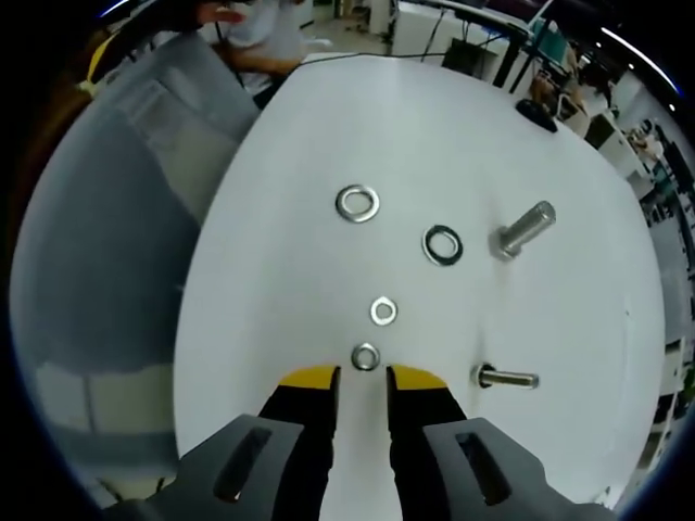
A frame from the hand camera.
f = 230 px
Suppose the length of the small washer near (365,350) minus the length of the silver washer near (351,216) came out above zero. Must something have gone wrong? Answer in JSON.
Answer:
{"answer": "yes"}
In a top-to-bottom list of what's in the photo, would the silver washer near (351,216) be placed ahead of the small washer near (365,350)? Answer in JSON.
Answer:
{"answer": "yes"}
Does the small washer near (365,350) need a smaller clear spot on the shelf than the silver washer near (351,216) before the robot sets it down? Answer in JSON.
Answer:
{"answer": "yes"}
